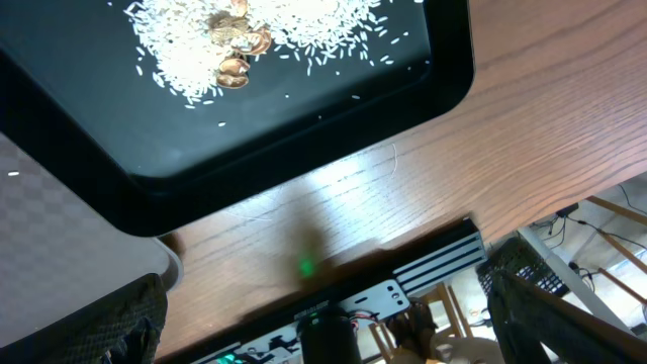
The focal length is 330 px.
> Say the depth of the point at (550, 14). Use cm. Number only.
24.0
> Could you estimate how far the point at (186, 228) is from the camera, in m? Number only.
0.300
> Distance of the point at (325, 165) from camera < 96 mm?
No
